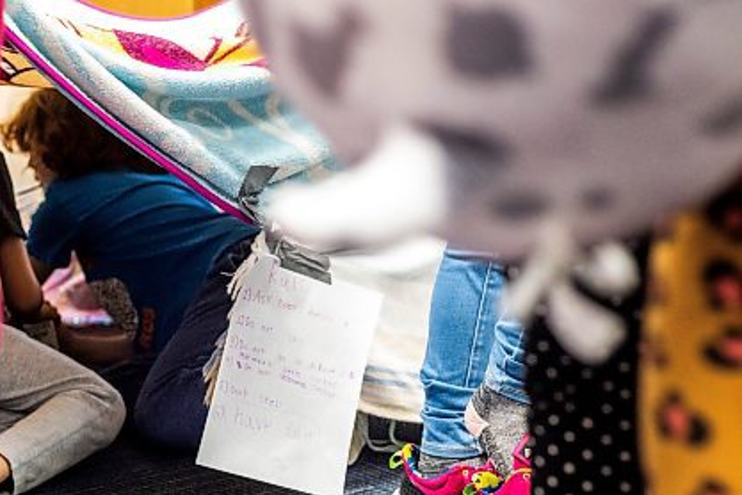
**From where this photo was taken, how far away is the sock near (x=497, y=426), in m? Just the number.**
2.11

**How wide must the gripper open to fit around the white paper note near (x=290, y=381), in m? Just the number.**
0.18

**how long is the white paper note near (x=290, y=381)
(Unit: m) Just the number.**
0.27

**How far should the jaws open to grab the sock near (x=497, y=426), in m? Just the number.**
0.07

